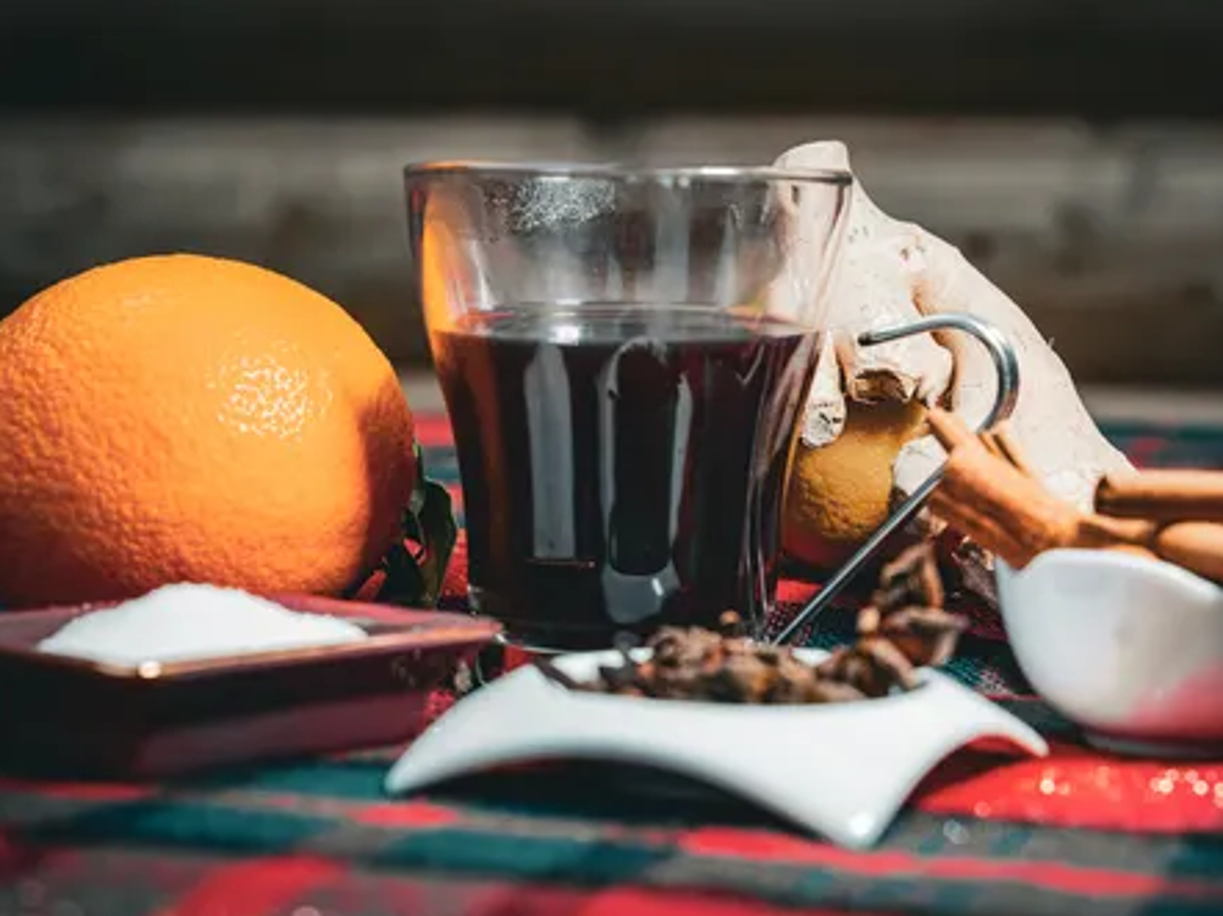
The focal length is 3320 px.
Q: I need to know: is the dark square dish located at (189, 695) over 1200 millimetres from the camera? True or false?
A: False
Q: What is the depth value of the white ceramic bowl located at (1188, 646) in mm?
A: The white ceramic bowl located at (1188, 646) sits about 566 millimetres away.
Q: Need depth of the glass mug located at (632, 386) from the camera. In mm, please.
A: I'd say 638 millimetres.
Q: At what distance from the camera does the white ceramic dish located at (723, 740) appear in mm?
A: Its depth is about 531 millimetres.
Q: Which object, the point at (45, 402) or the point at (502, 881), has more distance to the camera?
A: I think the point at (45, 402).
Q: Let me know the depth of the whole orange located at (170, 438). In mm, please.
A: I'd say 626 millimetres.
Q: Guess how far the point at (601, 552) is from the lens. In mm, please.
A: I'd say 643 millimetres.
Q: Calculate the distance from the white ceramic bowl located at (1188, 646) to the dark square dish located at (189, 695). In mm, please.
A: The distance is about 169 millimetres.
